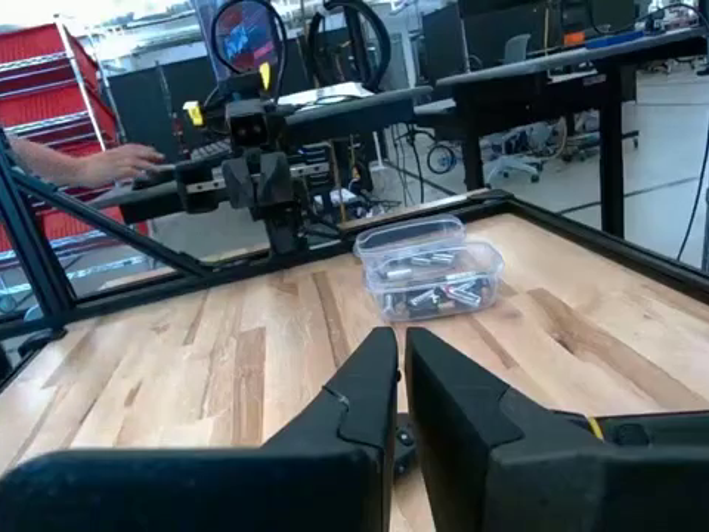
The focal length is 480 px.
### depth from camera for the spot at 468,268
I need it in m.
0.593 meters

### Guess how far the spot at 240,80 is from the lens. I need it in m.
0.635 meters

### Which is closer to the camera if you compare the spot at 197,458 and the spot at 409,464?
the spot at 197,458

